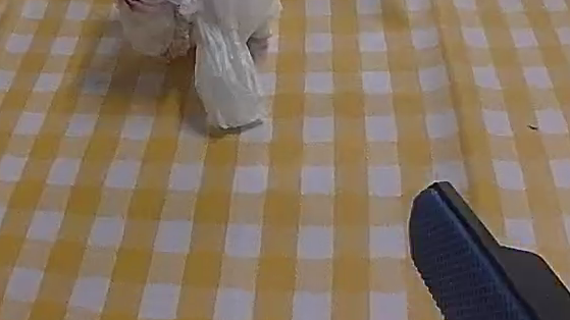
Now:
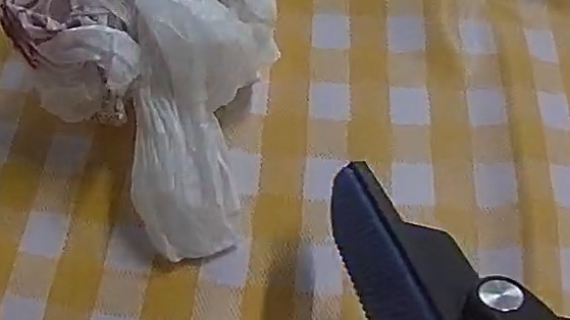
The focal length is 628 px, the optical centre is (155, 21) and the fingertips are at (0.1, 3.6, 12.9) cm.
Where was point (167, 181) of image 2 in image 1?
[217, 70]
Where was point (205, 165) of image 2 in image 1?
[239, 67]
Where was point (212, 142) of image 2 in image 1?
[243, 54]
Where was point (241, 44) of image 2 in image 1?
out of view
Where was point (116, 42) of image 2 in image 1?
out of view
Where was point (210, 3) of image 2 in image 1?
out of view
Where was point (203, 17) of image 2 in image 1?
out of view
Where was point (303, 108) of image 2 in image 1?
[301, 48]
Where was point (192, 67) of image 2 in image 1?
[228, 5]
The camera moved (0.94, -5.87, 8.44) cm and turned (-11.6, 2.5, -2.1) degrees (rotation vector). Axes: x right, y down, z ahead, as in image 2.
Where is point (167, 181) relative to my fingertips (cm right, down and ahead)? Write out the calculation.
In image 1: (217, 70)
Lens distortion: small
Without the rotation = (217, 70) rotated by (11.6, -2.5, 2.1) degrees = (190, -56)
Disparity in y = -56 − 181 = -237 px
Pixels from centre = -56 − 21 = -77 px
Depth = (focal length × move down − pixels from centre × move ahead) / disparity = (628 × (-5.87) − (-77) × 8.44) / (-237) = (-3686.36 − (-649.88)) / (-237) = -3036.48 / (-237) = 12.8 cm
Right of the camera = (x − centre x) × depth / focal length = (167 − 155) × 12.8 / 628 = 0.2 cm
Down from the camera = (y − centre y) × depth / focal length = (181 − 21) × 12.8 / 628 = 3.3 cm
From the fingertips = (right, down, depth) − fingertips = (0.2, 3.3, 12.8) − (0.1, 3.6, 12.9) = (0.1, -0.3, -0.1) cm
Is that point where the fingertips would close? yes
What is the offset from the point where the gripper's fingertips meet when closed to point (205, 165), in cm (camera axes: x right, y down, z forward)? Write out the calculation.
In image 1: (239, 67)
Lens distortion: small
Without the rotation = (239, 67) rotated by (11.6, -2.5, 2.1) degrees = (212, -58)
Disparity in y = -58 − 165 = -223 px
Pixels from centre = -58 − 21 = -79 px
Depth = (focal length × move down − pixels from centre × move ahead) / disparity = (628 × (-5.87) − (-79) × 8.44) / (-223) = (-3686.36 − (-666.76)) / (-223) = -3019.6 / (-223) = 13.5 cm
Right of the camera = (x − centre x) × depth / focal length = (205 − 155) × 13.5 / 628 = 1.1 cm
Down from the camera = (y − centre y) × depth / focal length = (165 − 21) × 13.5 / 628 = 3.1 cm
From the fingertips = (right, down, depth) − fingertips = (1.1, 3.1, 13.5) − (0.1, 3.6, 12.9) = (1.0, -0.5, 0.6) cm
Is that point where the fingertips would close? maybe
